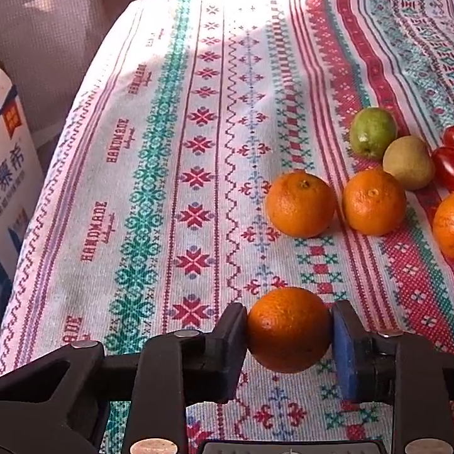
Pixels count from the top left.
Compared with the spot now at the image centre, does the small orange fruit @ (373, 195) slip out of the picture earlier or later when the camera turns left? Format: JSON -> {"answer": "earlier"}
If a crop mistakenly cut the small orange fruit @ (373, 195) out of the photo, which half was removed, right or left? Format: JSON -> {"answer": "right"}
